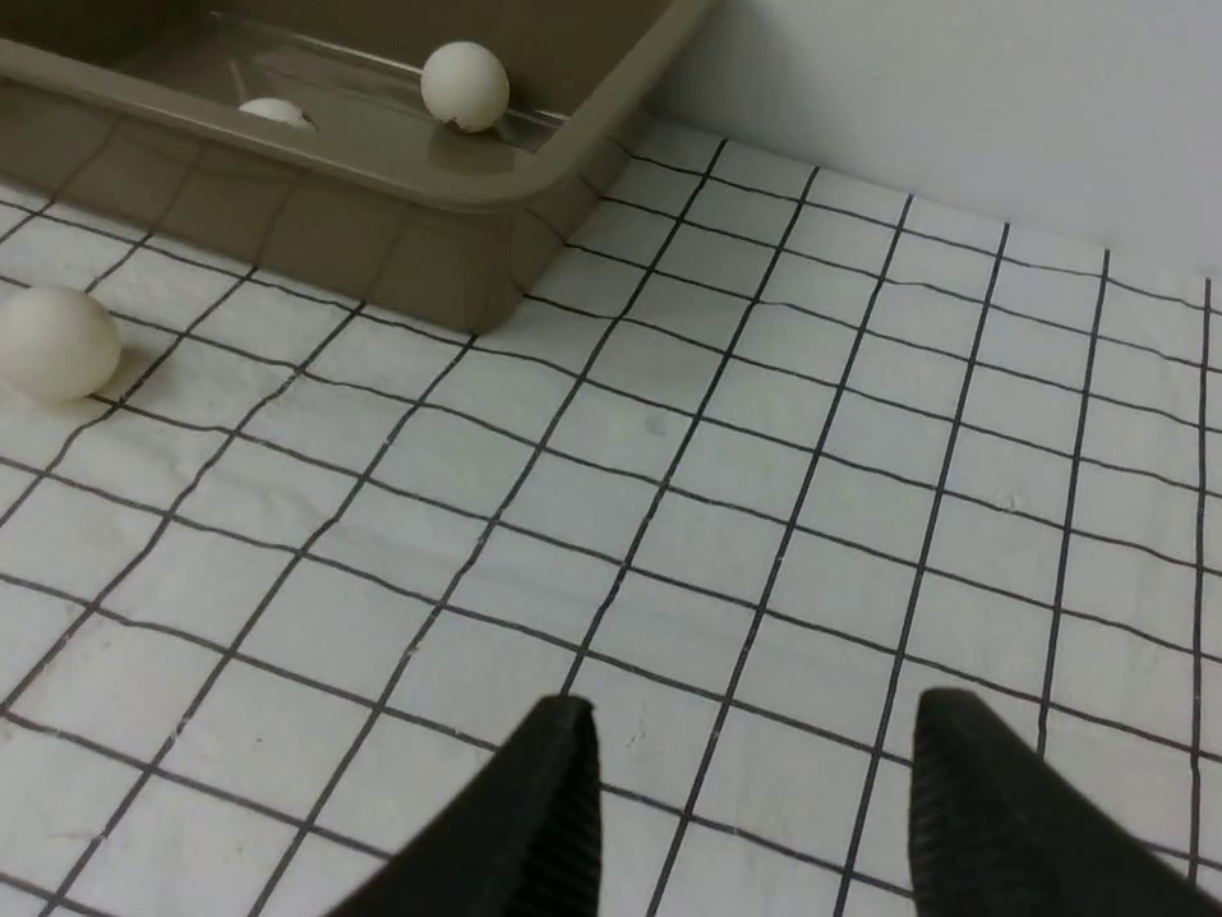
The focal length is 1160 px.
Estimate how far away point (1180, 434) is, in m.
0.481
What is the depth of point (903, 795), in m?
0.352
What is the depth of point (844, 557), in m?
0.413
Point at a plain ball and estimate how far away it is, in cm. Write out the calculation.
Position in the image: (51, 331)
Edge pixels: (12, 384), (96, 300)
Apparent span = √((96 - 12)² + (384 - 300)²) = 119 px
Actual span ≈ 3.9 cm
Depth = focal length × actual span / apparent span = 1160 × 3.9 / 119 = 38.0 cm
